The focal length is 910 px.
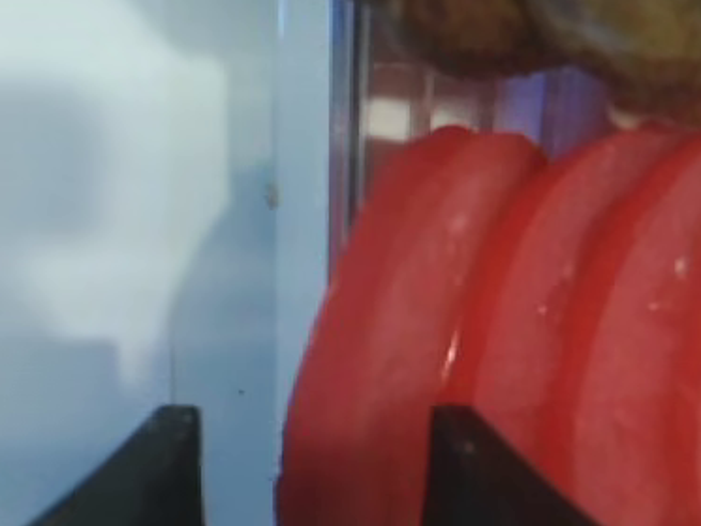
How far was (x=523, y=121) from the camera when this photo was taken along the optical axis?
15.8cm

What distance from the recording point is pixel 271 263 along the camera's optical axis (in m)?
0.17

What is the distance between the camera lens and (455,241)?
0.12 metres

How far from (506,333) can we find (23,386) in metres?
0.09

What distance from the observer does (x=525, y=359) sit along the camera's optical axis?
0.13 metres

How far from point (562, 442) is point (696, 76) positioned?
2.09 inches

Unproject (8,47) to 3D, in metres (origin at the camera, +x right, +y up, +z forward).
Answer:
(-0.056, 0.035, 0.150)

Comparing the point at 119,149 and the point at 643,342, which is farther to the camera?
the point at 119,149

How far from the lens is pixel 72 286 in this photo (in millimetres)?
164

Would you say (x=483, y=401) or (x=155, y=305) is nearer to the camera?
(x=483, y=401)

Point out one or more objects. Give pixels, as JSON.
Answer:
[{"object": "clear box", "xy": [299, 203]}]

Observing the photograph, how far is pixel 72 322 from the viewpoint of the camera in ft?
0.55

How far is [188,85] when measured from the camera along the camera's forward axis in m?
0.15

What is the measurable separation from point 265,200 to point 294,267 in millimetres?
14

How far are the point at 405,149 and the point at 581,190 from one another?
0.090ft

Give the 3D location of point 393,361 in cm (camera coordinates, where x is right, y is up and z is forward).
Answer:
(0.5, -1.2, 11.2)

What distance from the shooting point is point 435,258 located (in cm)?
11.5

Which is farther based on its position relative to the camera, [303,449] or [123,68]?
[123,68]
